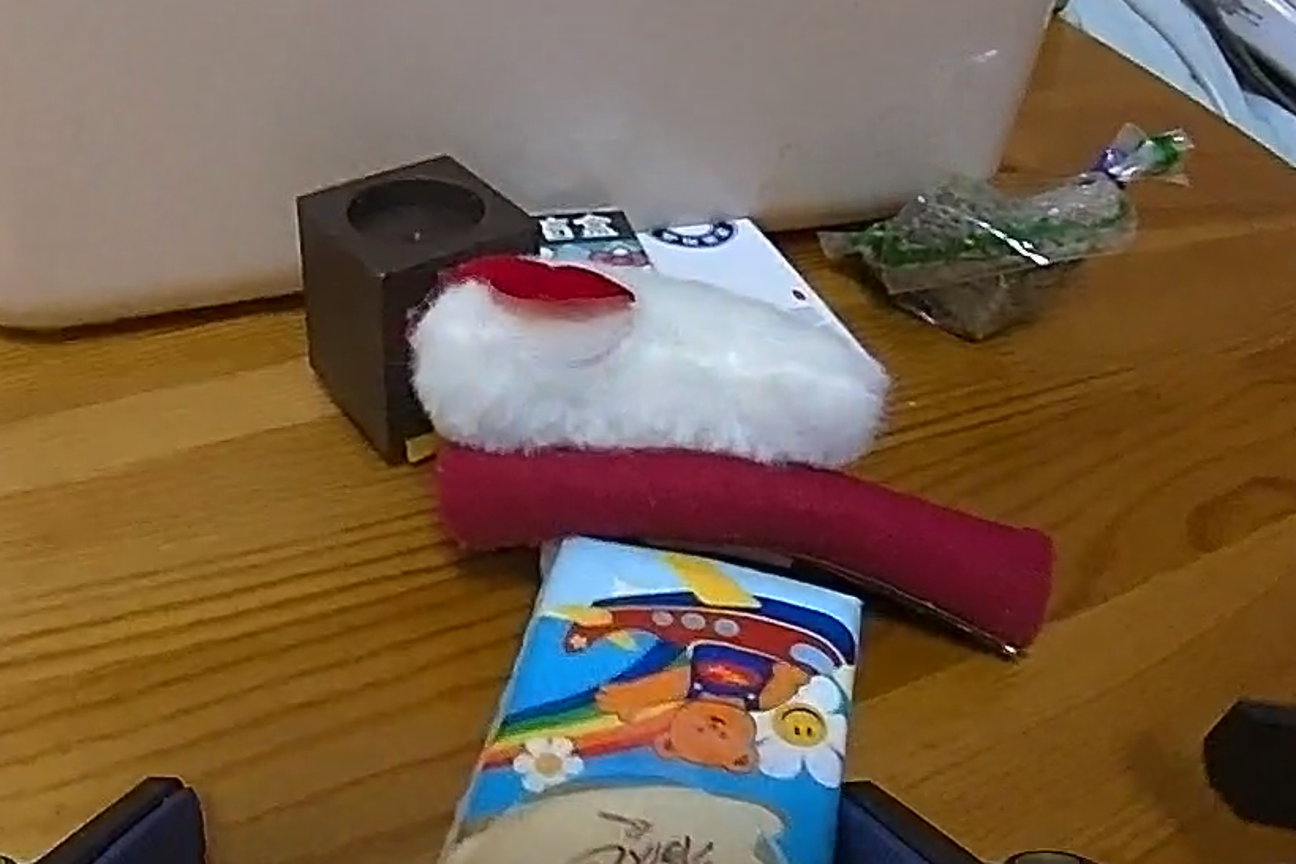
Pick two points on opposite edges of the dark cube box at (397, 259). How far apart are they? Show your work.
True span: about 4.9 cm
Edge pixels: (327, 390), (452, 160)
Apparent span = sqrt((452 - 327)^2 + (390 - 160)^2) = 262 px
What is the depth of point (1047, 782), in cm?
16.9
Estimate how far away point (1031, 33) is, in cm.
24.9
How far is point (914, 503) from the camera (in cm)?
17.5
